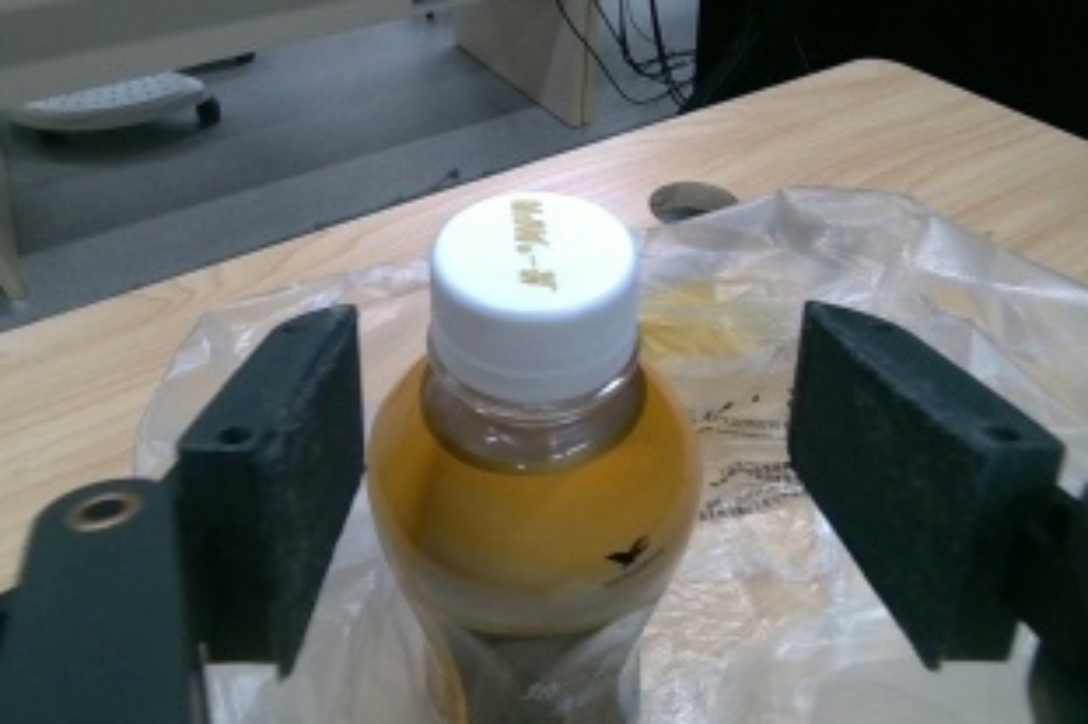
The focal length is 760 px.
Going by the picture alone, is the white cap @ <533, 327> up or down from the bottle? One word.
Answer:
up
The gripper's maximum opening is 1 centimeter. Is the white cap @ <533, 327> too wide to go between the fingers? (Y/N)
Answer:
Y
